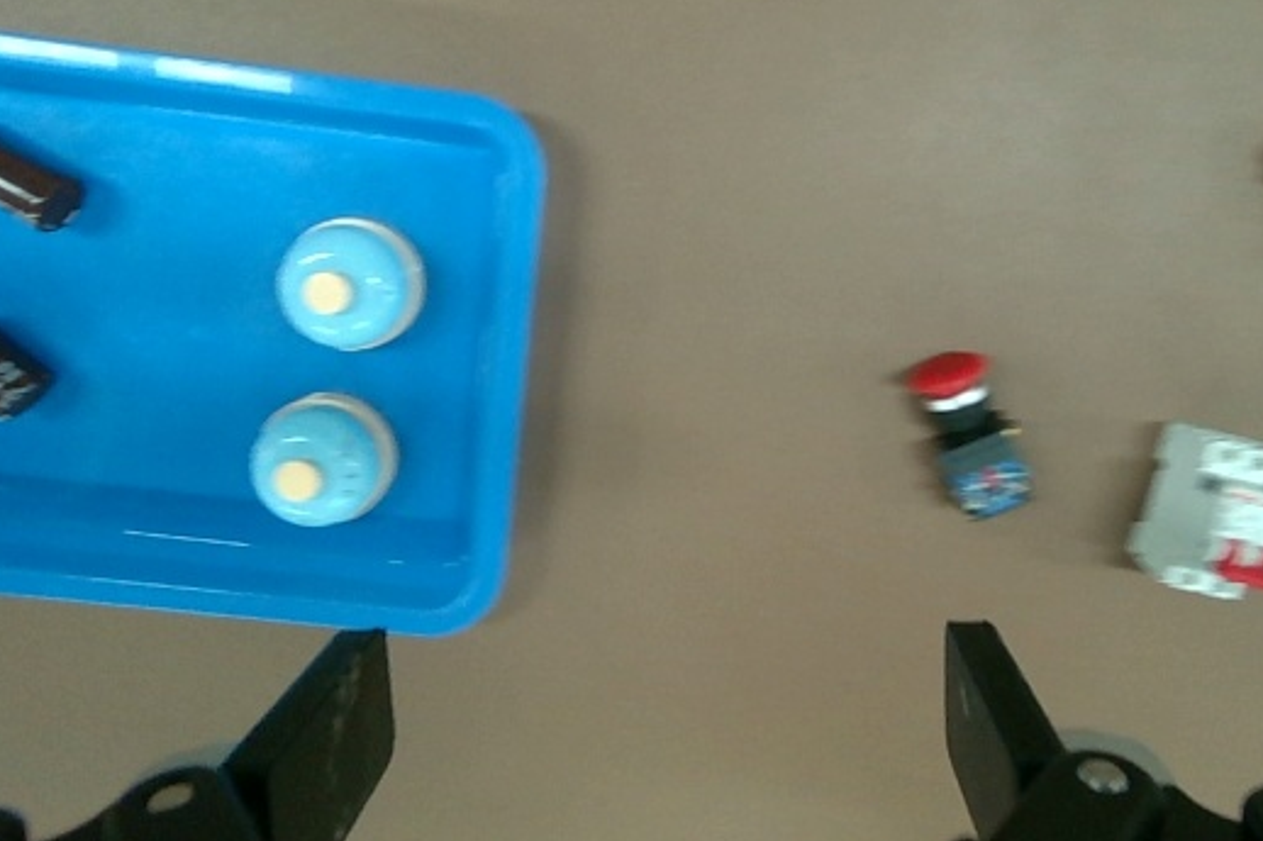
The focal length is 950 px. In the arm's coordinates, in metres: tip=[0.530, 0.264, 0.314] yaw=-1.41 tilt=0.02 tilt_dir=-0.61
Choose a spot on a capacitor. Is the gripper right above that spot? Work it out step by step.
Capacitor: pixel (6, 176)
Spot straight below the gripper: (694, 353)
Offset right in the picture ≈ -0.311 m
Offset up in the picture ≈ 0.093 m
Picture right, in the arm's axes = (cos(yaw), sin(yaw)) = (cos(-1.41), sin(-1.41)) = (0.160, -0.987)
Picture up, in the arm's axes = (-sin(yaw), cos(yaw)) = (0.987, 0.160)
Move = offset right × picture right + offset up × picture up = -0.311 × (0.160, -0.987) + 0.093 × (0.987, 0.160) = (0.042, 0.322) m
New position = tip + move = (0.530, 0.264) + (0.042, 0.322) = (0.572, 0.586) m
Distance to move = √(0.042² + 0.322²) = 0.325 m
Lined up (within 0.02 m)? 0.325 ≥ 0.02, so no
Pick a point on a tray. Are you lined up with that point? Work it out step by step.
Tray: pixel (493, 344)
Spot straight below the gripper: (694, 353)
Offset right in the picture ≈ -0.094 m
Offset up in the picture ≈ 0.010 m
Picture right, in the arm's axes = (cos(yaw), sin(yaw)) = (cos(-1.41), sin(-1.41)) = (0.160, -0.987)
Picture up, in the arm's axes = (-sin(yaw), cos(yaw)) = (0.987, 0.160)
Move = offset right × picture right + offset up × picture up = -0.094 × (0.160, -0.987) + 0.010 × (0.987, 0.160) = (-0.005, 0.094) m
New position = tip + move = (0.530, 0.264) + (-0.005, 0.094) = (0.525, 0.358) m
Distance to move = √((-0.005)² + 0.094²) = 0.094 m
Lined up (within 0.02 m)? 0.094 ≥ 0.02, so no
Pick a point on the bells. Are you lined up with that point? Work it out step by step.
Bells: pixel (352, 283)
Spot straight below the gripper: (694, 353)
Offset right in the picture ≈ -0.151 m
Offset up in the picture ≈ 0.042 m
Picture right, in the arm's axes = (cos(yaw), sin(yaw)) = (cos(-1.41), sin(-1.41)) = (0.160, -0.987)
Picture up, in the arm's axes = (-sin(yaw), cos(yaw)) = (0.987, 0.160)
Move = offset right × picture right + offset up × picture up = -0.151 × (0.160, -0.987) + 0.042 × (0.987, 0.160) = (0.017, 0.156) m
New position = tip + move = (0.530, 0.264) + (0.017, 0.156) = (0.547, 0.420) m
Distance to move = √(0.017² + 0.156²) = 0.157 m
Lined up (within 0.02 m)? 0.157 ≥ 0.02, so no
